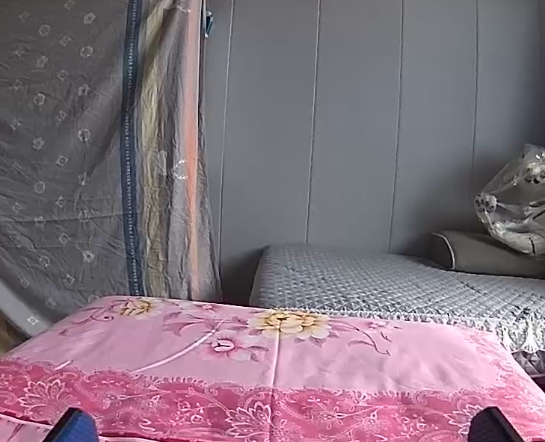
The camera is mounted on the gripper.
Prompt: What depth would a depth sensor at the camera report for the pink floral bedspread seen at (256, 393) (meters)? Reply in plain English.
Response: That's 0.5 m.

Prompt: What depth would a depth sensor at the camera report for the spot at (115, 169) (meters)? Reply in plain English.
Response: That's 1.5 m.

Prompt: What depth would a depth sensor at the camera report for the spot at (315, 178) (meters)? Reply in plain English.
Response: That's 2.1 m.

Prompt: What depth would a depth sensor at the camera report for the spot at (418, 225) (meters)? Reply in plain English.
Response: That's 2.1 m.

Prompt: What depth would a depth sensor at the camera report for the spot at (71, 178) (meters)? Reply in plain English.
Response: That's 1.5 m.

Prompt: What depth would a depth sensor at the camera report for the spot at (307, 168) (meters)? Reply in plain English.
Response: That's 2.1 m.

